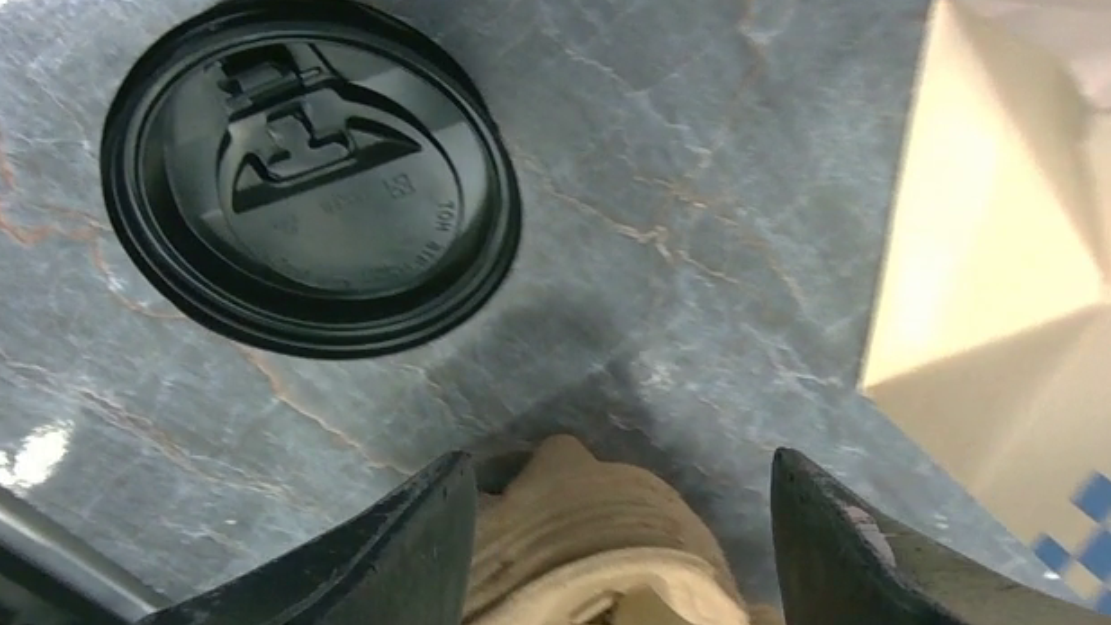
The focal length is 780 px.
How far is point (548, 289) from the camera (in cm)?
25.5
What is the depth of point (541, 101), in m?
0.220
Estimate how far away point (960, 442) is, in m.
0.266
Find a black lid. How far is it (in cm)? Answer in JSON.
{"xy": [312, 202], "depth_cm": 19.3}
